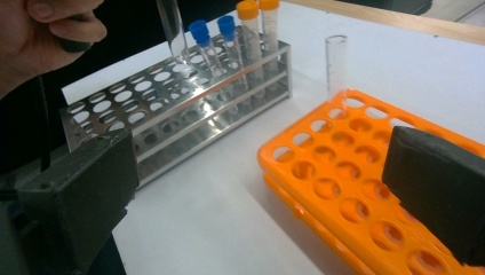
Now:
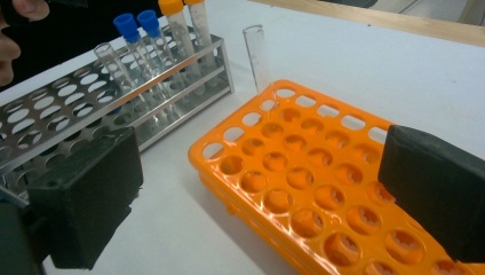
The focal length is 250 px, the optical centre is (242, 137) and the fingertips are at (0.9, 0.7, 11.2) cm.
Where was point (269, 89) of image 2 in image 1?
[338, 98]
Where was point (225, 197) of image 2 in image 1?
[292, 200]
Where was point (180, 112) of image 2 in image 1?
[240, 114]
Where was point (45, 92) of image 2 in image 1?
[123, 85]
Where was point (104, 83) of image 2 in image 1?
[176, 81]
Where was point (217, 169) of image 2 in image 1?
[287, 172]
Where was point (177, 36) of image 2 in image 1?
[247, 40]
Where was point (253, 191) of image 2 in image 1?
[321, 196]
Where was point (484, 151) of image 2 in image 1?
out of view
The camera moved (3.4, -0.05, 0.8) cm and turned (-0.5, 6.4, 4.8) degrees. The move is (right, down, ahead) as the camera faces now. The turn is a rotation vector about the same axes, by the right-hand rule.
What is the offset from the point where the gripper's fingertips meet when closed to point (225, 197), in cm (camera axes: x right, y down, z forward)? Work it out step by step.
Same point in image 1: (292, 200)
Lens distortion: small
Corrected for the turn = (292, 200) rotated by (0.5, -6.4, -4.8) degrees = (268, 193)
Shift in x = 268 - 225 = 43 px
Pixels from centre = 268 - 242 = 26 px
Depth = (focal length * move right - pixels from centre * move ahead) / shift = (250 * 3.4 - 26 * 0.8) / 43 = (850 - 20.8) / 43 = 829.2 / 43 = 19.3 cm
Right of the camera = (x - centre x) * depth / focal length = (225 - 242) * 19.3 / 250 = -1.3 cm
Down from the camera = (y - centre y) * depth / focal length = (197 - 137) * 19.3 / 250 = 4.6 cm
From the fingertips = (right, down, depth) - fingertips = (-1.3, 4.6, 19.3) - (0.9, 0.7, 11.2) = (-2.2, 3.9, 8.1) cm
Would closing now pinch that exact spot? no
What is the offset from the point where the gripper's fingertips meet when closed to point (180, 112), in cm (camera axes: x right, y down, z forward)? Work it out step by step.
Same point in image 1: (240, 114)
Lens distortion: small
Corrected for the turn = (240, 114) rotated by (0.5, -6.4, -4.8) degrees = (210, 113)
Shift in x = 210 - 180 = 30 px
Pixels from centre = 210 - 242 = -32 px
Depth = (focal length * move right - pixels from centre * move ahead) / shift = (250 * 3.4 - (-32) * 0.8) / 30 = (850 - (-25.6)) / 30 = 875.6 / 30 = 29.2 cm
Right of the camera = (x - centre x) * depth / focal length = (180 - 242) * 29.2 / 250 = -7.2 cm
Down from the camera = (y - centre y) * depth / focal length = (112 - 137) * 29.2 / 250 = -2.9 cm
From the fingertips = (right, down, depth) - fingertips = (-7.2, -2.9, 29.2) - (0.9, 0.7, 11.2) = (-8.1, -3.6, 18.0) cm
Would closing now pinch that exact spot? no
